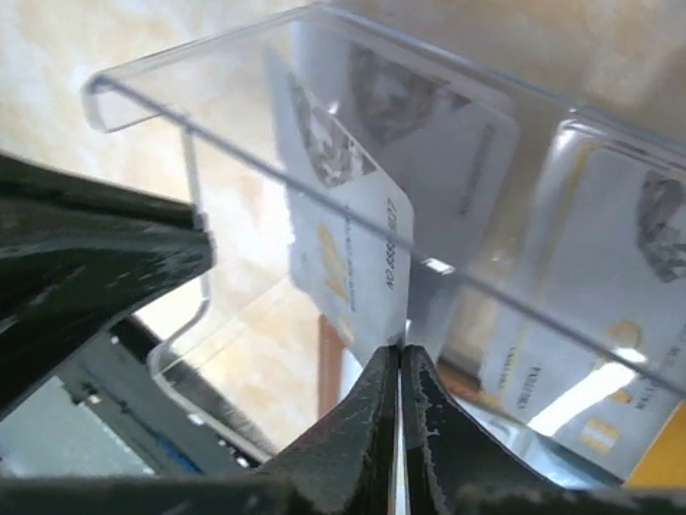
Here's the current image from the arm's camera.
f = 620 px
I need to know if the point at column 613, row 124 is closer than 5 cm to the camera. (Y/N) N.
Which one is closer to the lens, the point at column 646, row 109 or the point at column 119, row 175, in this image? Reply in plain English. The point at column 646, row 109 is closest.
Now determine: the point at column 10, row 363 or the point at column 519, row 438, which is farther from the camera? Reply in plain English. The point at column 519, row 438 is farther.
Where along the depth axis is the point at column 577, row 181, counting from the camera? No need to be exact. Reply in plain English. It's about 12 cm away.
